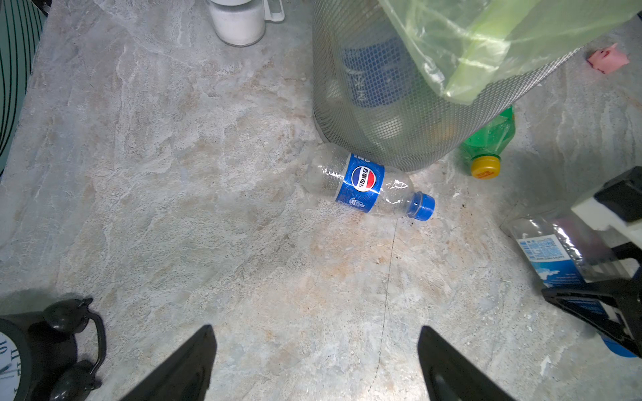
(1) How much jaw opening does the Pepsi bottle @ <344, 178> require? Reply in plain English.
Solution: It's about 5.2 cm across.
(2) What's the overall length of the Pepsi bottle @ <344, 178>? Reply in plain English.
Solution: Probably 15.3 cm.
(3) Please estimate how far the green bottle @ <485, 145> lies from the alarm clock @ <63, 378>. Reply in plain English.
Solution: 51.2 cm
